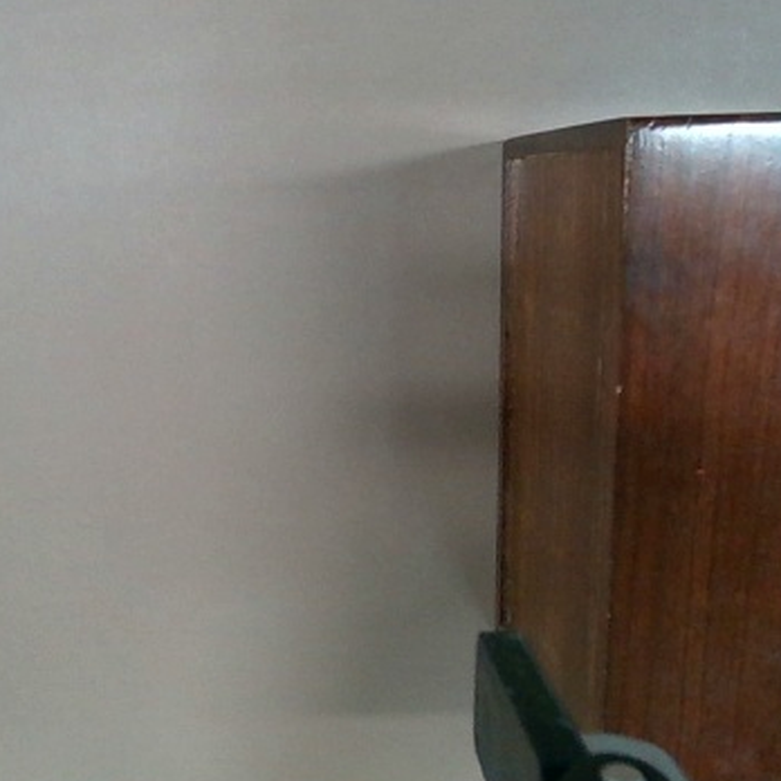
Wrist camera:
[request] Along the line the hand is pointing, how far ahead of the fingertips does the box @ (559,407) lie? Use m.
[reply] Approximately 0.295 m.
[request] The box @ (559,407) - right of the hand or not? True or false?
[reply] True.
